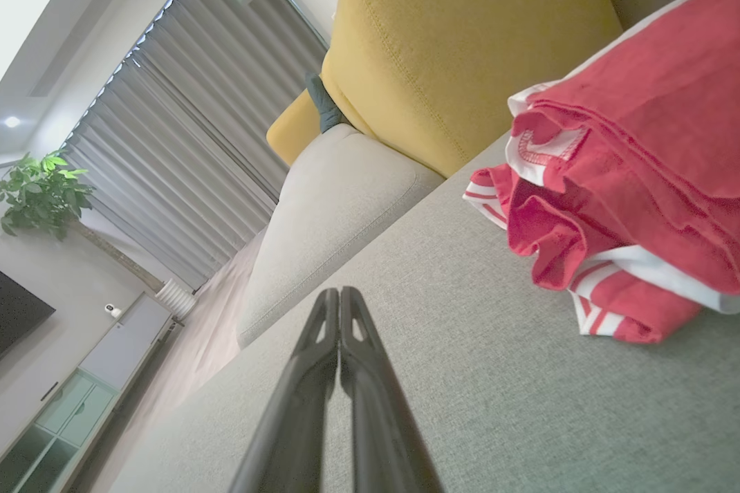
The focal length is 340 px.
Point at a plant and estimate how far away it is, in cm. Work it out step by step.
Location: (45, 194)
Edge pixels: (39, 228), (47, 155)
Apparent size = √((47 - 39)² + (228 - 155)²) = 73 px
True size ≈ 64.9 cm
Distance = focal length × true size / apparent size = 340 × 64.9 / 73 = 302.3 cm
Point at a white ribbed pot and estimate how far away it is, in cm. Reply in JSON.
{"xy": [173, 296], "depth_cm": 342.5}
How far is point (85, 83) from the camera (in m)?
3.125
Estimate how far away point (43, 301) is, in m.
2.548
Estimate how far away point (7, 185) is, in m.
2.778
